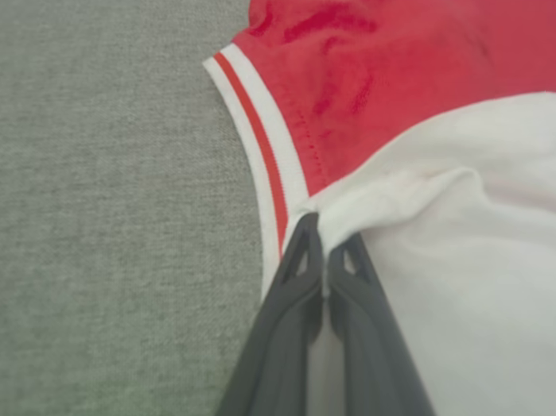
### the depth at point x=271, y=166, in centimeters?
12.3 cm

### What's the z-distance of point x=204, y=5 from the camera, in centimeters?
18.1 cm

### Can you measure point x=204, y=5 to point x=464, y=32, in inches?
4.6 in

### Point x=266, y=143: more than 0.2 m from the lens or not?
No

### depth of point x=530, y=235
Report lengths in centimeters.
10.2 cm

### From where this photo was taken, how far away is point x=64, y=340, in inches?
3.9 in

